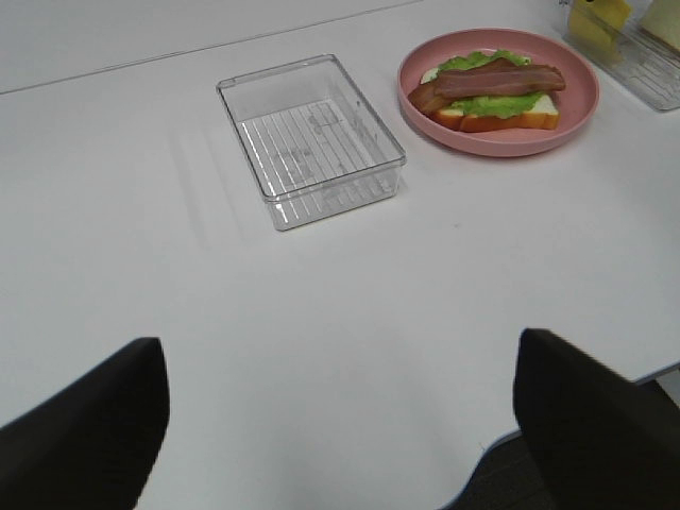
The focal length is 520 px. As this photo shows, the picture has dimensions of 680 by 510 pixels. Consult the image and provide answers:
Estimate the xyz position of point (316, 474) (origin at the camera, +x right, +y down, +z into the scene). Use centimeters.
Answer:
(-1.4, 15.6, 33.8)

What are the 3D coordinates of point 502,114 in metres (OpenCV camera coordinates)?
(0.166, -0.119, 0.533)

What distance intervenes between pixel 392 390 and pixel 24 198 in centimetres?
39.8

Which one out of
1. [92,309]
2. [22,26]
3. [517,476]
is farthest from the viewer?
[22,26]

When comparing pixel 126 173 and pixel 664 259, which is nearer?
pixel 664 259

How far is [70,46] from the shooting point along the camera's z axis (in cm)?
70.0

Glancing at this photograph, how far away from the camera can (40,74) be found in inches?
25.82

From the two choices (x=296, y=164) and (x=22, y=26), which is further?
(x=22, y=26)

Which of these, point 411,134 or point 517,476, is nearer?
point 517,476

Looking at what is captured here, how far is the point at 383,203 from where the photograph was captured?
495 millimetres

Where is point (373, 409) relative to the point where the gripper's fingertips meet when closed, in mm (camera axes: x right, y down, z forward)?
(25, 92, 244)

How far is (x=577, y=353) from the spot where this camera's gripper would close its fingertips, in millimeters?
51

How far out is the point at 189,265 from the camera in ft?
1.490

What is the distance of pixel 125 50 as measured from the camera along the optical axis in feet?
2.254

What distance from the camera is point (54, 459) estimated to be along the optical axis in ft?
0.247

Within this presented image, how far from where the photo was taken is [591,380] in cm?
9.3

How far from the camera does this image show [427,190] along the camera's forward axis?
0.503 m

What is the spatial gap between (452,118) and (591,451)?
482 millimetres

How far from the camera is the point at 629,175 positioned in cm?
50.6

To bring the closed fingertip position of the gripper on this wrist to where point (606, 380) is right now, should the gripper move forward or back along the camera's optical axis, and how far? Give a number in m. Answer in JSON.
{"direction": "back", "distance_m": 0.028}

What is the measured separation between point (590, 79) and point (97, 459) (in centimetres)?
59.7

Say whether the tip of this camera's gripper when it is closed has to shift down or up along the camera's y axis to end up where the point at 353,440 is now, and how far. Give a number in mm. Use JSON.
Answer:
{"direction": "down", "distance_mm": 107}

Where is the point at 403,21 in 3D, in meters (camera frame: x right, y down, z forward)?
(0.088, -0.283, 0.712)

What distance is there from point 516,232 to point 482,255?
0.042 meters

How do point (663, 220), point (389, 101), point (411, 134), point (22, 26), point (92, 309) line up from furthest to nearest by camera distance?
point (22, 26) → point (389, 101) → point (411, 134) → point (663, 220) → point (92, 309)

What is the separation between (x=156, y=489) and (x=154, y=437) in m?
0.265
